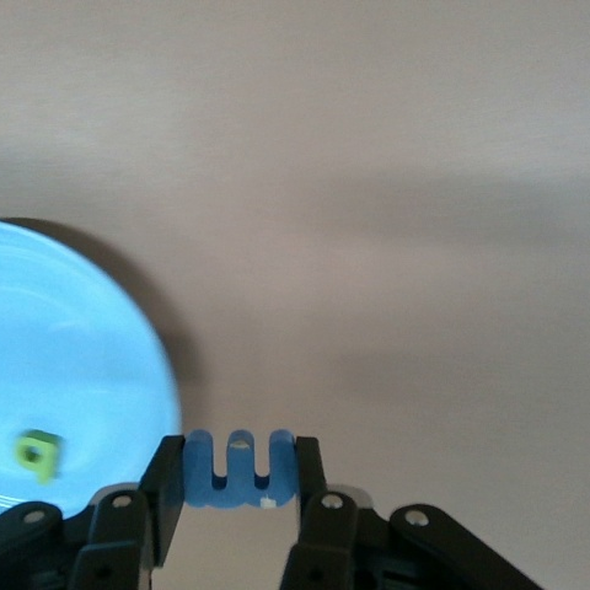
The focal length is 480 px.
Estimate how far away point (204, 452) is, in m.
0.145
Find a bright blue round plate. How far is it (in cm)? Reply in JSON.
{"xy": [22, 381], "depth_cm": 27.2}
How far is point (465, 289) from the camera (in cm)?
25.0
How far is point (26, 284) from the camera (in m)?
0.255
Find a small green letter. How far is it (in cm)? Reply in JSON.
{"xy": [36, 448], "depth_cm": 28.1}
